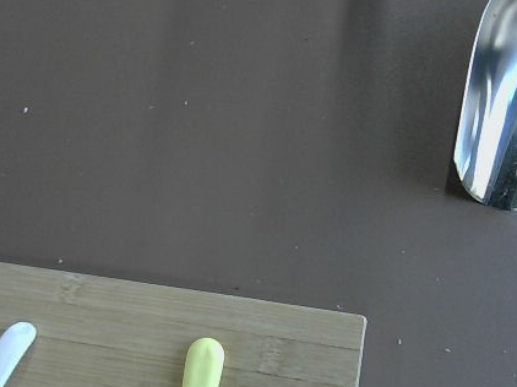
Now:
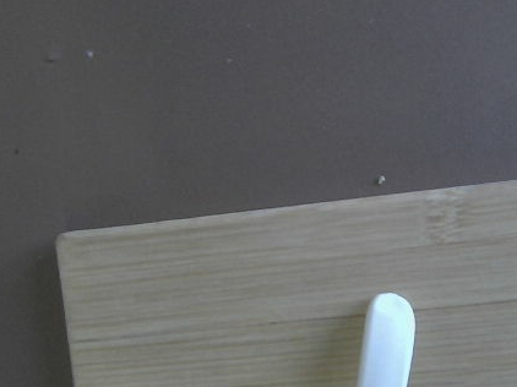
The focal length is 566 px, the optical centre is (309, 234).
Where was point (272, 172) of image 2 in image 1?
[4, 241]
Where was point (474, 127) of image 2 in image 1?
[115, 245]
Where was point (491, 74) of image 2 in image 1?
[132, 218]
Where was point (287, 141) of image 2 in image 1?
[17, 226]
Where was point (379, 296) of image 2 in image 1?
[19, 322]
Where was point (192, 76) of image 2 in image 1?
out of view
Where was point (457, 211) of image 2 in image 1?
[77, 287]
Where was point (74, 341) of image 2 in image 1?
out of view
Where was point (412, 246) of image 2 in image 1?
[49, 300]
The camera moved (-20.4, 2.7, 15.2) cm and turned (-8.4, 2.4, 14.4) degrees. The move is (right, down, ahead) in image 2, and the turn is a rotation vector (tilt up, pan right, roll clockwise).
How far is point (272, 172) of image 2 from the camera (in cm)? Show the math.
Match in image 1: (4, 241)
Lens distortion: small
Corrected for the turn = (4, 241) rotated by (8.4, -2.4, -14.4) degrees = (-26, 238)
Disparity in x = -26 - 272 = -298 px
Pixels from centre = -26 - 309 = -335 px
Depth = (focal length * move right - pixels from centre * move ahead) / disparity = (566 * (-20.4) - (-335) * 15.2) / (-298) = (-11546.4 - (-5092)) / (-298) = -6454.4 / (-298) = 21.7 cm
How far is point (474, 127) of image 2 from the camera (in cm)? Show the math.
Match in image 1: (115, 245)
Lens distortion: small
Corrected for the turn = (115, 245) rotated by (8.4, -2.4, -14.4) degrees = (87, 214)
Disparity in x = 87 - 474 = -387 px
Pixels from centre = 87 - 309 = -222 px
Depth = (focal length * move right - pixels from centre * move ahead) / disparity = (566 * (-20.4) - (-222) * 15.2) / (-387) = (-11546.4 - (-3374.4)) / (-387) = -8172 / (-387) = 21.1 cm
